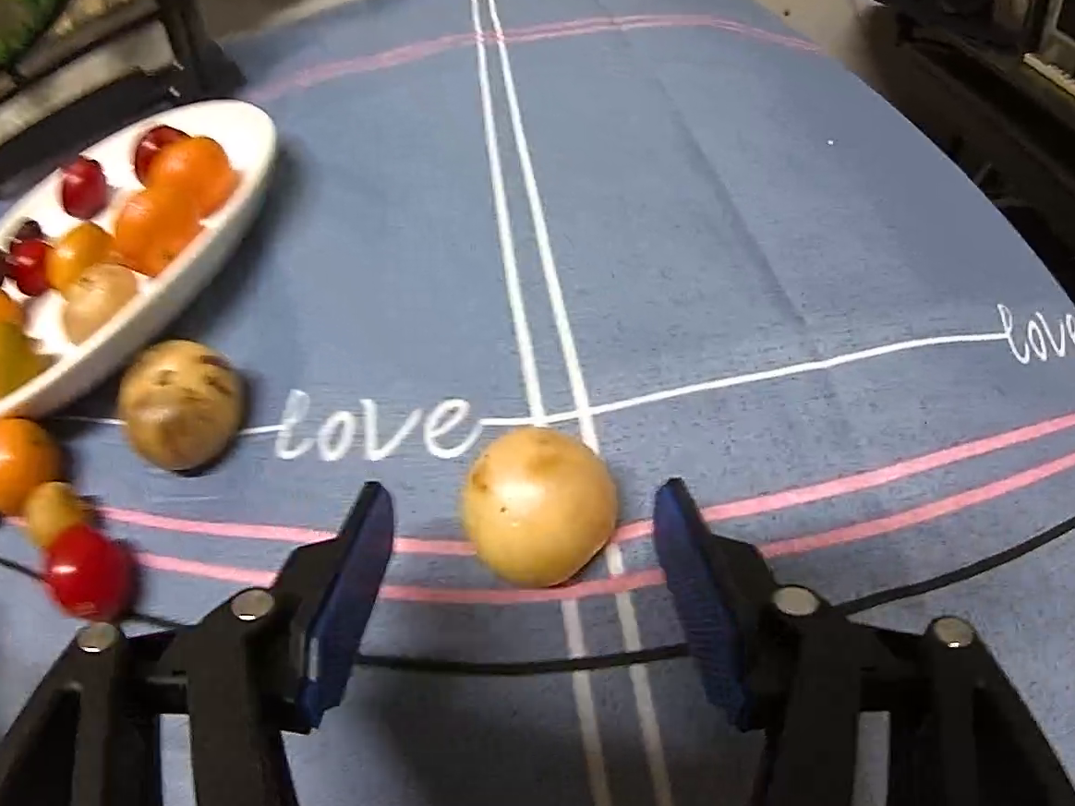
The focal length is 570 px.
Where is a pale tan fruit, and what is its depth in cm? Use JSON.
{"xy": [537, 506], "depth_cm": 11.8}
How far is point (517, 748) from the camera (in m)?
0.105
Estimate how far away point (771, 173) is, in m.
0.217
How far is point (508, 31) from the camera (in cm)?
33.9
